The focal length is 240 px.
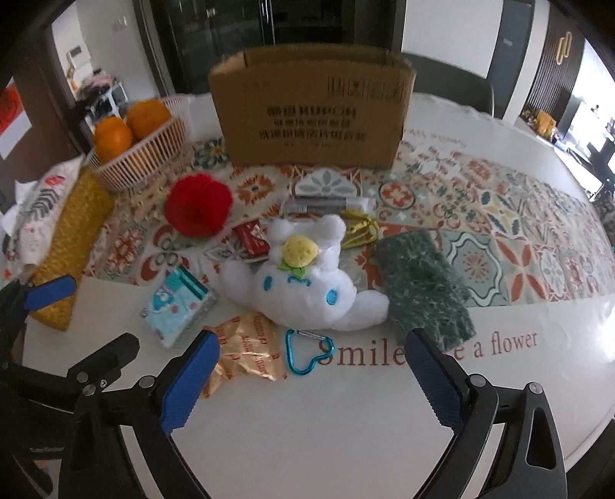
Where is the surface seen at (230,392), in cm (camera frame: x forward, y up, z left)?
(18.1, -11.5, 7.2)

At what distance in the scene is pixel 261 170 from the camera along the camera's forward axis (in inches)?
12.27

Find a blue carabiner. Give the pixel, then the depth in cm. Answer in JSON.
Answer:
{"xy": [305, 351], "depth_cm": 19.9}

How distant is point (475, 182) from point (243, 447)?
1.515 feet

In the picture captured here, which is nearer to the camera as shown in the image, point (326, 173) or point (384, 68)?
point (384, 68)

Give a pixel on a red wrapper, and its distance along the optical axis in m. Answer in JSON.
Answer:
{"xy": [250, 237], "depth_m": 0.236}

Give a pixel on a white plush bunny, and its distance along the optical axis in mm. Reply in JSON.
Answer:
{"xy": [307, 284], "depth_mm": 172}

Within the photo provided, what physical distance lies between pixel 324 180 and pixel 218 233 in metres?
0.15

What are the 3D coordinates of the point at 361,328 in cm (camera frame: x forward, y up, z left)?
(19.3, -5.5, -4.3)

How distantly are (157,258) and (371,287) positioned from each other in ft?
0.83

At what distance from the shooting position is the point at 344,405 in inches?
6.89

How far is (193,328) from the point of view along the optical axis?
8.21 inches

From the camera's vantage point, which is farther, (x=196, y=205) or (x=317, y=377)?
(x=196, y=205)

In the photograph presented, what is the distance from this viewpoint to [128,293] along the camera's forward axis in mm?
229

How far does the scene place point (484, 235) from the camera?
0.25 meters

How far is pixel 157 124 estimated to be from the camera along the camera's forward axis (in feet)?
0.88

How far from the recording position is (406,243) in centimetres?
22.1

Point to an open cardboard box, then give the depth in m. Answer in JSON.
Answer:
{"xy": [312, 111], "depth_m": 0.231}

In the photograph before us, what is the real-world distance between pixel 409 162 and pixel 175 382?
0.38 meters

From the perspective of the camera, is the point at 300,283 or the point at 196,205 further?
the point at 196,205

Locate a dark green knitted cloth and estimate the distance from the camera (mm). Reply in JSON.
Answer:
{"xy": [422, 284], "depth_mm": 201}

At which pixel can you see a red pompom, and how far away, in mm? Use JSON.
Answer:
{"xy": [198, 209], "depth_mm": 216}

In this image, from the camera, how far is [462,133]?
377 mm
